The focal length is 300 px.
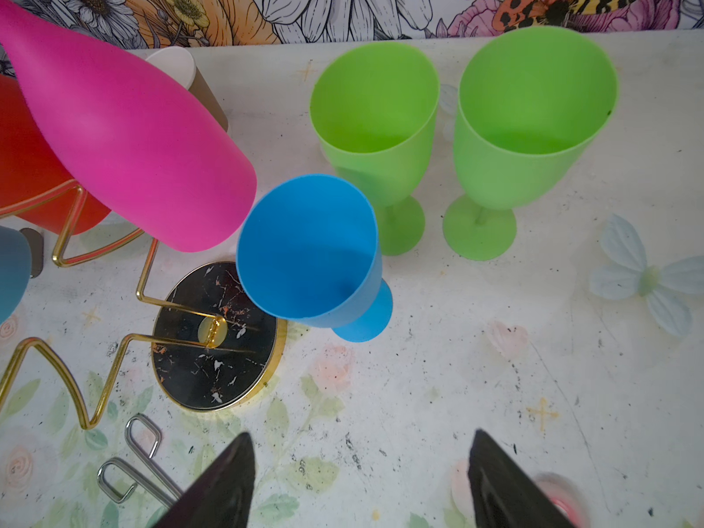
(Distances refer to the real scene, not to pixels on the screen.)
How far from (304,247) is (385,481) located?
8.45 inches

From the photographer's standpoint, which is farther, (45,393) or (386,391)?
(45,393)

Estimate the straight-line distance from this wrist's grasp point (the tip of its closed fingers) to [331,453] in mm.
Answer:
225

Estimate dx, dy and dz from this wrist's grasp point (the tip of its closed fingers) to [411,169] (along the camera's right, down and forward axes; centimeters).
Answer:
(3.8, -11.5, 11.0)

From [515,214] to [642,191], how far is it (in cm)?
12.2

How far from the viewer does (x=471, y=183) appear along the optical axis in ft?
0.67

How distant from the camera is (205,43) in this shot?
539mm

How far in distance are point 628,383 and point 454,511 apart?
18.6 centimetres

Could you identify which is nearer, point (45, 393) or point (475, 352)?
point (475, 352)

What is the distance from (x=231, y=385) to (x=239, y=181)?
0.669 feet

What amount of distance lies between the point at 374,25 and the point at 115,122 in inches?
16.68

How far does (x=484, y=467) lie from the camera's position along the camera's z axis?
0.08 metres

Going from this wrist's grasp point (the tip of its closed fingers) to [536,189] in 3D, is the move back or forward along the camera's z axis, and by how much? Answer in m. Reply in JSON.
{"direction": "forward", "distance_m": 0.094}

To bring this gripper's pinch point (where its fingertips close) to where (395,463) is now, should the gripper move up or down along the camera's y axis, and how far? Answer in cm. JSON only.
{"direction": "down", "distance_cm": 12.0}

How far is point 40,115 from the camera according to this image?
0.453ft

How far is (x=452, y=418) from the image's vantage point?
0.27m

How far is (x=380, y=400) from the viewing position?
287mm

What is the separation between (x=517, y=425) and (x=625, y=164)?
276 mm

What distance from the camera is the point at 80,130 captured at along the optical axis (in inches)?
5.49

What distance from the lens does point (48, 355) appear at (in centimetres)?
18.5

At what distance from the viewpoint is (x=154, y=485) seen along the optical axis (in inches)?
12.18

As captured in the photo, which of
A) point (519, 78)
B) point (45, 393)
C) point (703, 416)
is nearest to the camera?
point (519, 78)

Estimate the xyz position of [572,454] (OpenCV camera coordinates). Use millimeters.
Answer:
(190, 153, 240)

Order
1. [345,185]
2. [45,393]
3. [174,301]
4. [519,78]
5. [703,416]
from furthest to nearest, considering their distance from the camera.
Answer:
[45,393] > [174,301] > [703,416] > [519,78] > [345,185]

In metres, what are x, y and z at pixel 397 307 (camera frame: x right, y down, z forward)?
(0.049, 0.045, 0.311)

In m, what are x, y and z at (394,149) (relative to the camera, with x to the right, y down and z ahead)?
(0.025, -0.062, 0.176)

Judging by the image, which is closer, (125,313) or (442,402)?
(442,402)
